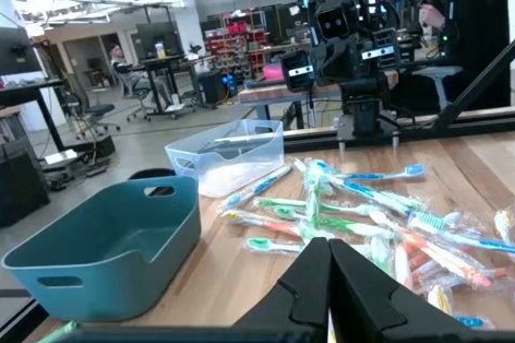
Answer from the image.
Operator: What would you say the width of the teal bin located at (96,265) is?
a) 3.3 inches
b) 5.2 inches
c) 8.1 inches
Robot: c
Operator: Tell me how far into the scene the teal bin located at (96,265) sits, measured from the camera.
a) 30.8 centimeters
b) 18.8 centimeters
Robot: a
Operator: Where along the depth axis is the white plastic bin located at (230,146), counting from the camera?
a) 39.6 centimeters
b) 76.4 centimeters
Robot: b
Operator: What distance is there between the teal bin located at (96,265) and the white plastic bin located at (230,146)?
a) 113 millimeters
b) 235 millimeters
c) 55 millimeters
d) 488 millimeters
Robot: d
